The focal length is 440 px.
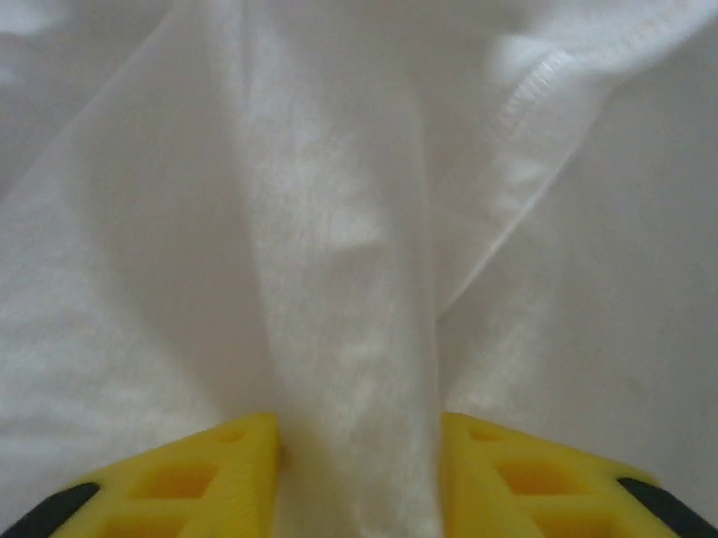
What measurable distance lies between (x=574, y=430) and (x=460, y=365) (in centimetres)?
2.8

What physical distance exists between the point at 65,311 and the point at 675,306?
5.43 inches

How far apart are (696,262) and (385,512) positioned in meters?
0.09

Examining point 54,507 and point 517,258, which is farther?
point 517,258

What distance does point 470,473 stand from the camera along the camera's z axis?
0.222ft

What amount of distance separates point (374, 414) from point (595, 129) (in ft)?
0.27

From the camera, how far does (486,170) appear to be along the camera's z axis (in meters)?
0.10

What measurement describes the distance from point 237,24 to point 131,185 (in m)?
0.05

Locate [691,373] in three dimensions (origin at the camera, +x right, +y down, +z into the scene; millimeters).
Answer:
(74, 23, 96)

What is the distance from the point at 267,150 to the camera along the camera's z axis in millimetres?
102

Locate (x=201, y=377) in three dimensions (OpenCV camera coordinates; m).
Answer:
(-0.035, 0.024, 0.100)

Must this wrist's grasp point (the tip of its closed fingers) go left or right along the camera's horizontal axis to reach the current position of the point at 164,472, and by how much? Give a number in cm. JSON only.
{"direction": "left", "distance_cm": 3.1}

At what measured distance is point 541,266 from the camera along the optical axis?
99mm

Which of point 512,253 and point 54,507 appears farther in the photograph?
point 512,253

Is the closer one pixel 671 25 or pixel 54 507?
pixel 54 507

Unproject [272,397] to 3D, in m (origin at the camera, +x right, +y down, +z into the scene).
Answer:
(-0.018, 0.029, 0.099)

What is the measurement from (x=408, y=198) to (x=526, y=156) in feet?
0.10

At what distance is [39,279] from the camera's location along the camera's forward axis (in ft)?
0.33

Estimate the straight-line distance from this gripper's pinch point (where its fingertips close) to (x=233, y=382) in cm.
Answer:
3.0

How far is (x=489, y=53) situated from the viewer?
4.11 inches

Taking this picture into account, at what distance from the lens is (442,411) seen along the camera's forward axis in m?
0.10

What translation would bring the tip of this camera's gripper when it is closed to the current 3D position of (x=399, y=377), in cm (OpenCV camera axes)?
(0.9, -1.3, 0.0)

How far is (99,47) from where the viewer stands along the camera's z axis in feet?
0.36

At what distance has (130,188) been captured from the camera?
0.10m
